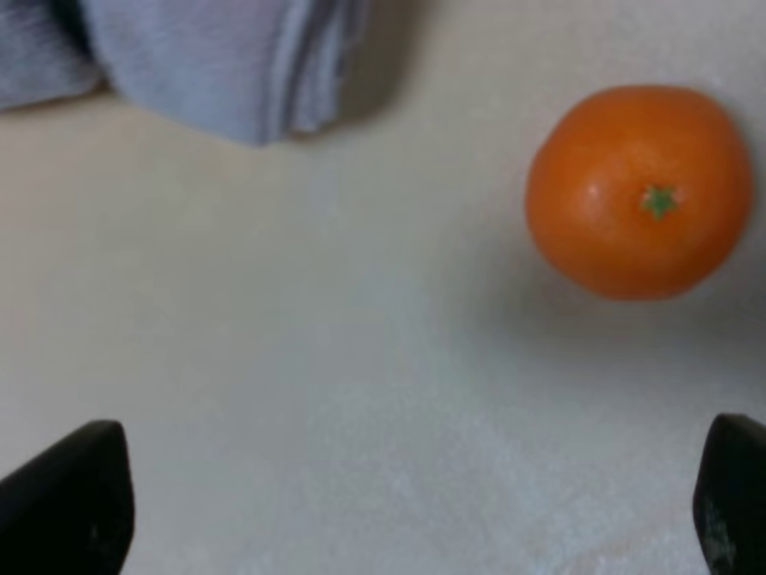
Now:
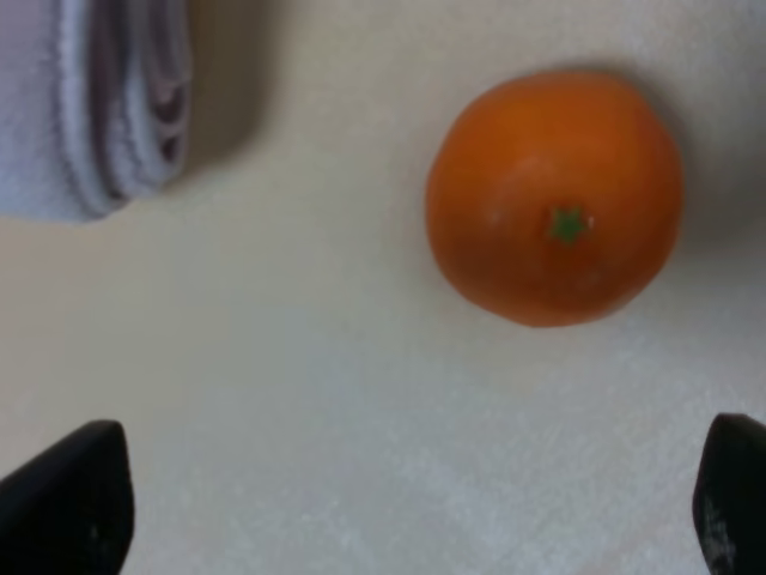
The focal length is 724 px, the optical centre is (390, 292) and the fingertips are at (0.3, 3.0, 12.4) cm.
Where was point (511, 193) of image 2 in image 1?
[617, 169]
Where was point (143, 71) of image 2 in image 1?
[339, 22]
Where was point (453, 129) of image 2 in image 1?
[566, 118]
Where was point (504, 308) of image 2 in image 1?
[591, 271]
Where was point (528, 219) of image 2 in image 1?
[628, 193]
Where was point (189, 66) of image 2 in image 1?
[363, 31]
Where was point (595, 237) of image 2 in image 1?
[681, 214]
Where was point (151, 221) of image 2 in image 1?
[293, 159]
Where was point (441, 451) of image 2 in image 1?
[496, 414]
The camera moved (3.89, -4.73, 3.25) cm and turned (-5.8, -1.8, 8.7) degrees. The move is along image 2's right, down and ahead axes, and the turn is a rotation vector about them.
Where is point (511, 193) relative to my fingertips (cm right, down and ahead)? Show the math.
Match in image 1: (617, 169)
Lens distortion: small
Corrected for the turn = (617, 169) rotated by (5.8, 1.8, -8.7) degrees = (621, 54)
Shift in y = 54 − 193 = -139 px
Pixels from centre = 54 − 292 = -238 px
Depth = (focal length × move down − pixels from centre × move ahead) / shift = (724 × (-4.73) − (-238) × 3.25) / (-139) = (-3424.52 − (-773.5)) / (-139) = -2651.02 / (-139) = 19.1 cm
Right of the camera = (x − centre x) × depth / focal length = (511 − 390) × 19.1 / 724 = 3.2 cm
Down from the camera = (y − centre y) × depth / focal length = (193 − 292) × 19.1 / 724 = -2.6 cm
Offset = (right, down, depth) − fingertips = (3.2, -2.6, 19.1) − (0.3, 3.0, 12.4) = (2.9, -5.6, 6.7) cm
Between the fingers? no
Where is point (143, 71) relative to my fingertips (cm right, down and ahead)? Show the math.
Match in image 1: (339, 22)
Lens distortion: small
Corrected for the turn = (339, 22) rotated by (5.8, 1.8, -8.7) degrees = (312, -54)
Shift in x = 312 − 143 = 169 px
Pixels from centre = 312 − 390 = -78 px
Depth = (focal length × move right − pixels from centre × move ahead) / shift = (724 × 3.89 − (-78) × 3.25) / 169 = (2816.36 − (-253.5)) / 169 = 3069.86 / 169 = 18.2 cm
Right of the camera = (x − centre x) × depth / focal length = (143 − 390) × 18.2 / 724 = -6.2 cm
Down from the camera = (y − centre y) × depth / focal length = (71 − 292) × 18.2 / 724 = -5.6 cm
Offset = (right, down, depth) − fingertips = (-6.2, -5.6, 18.2) − (0.3, 3.0, 12.4) = (-6.5, -8.6, 5.8) cm
Between the fingers? no
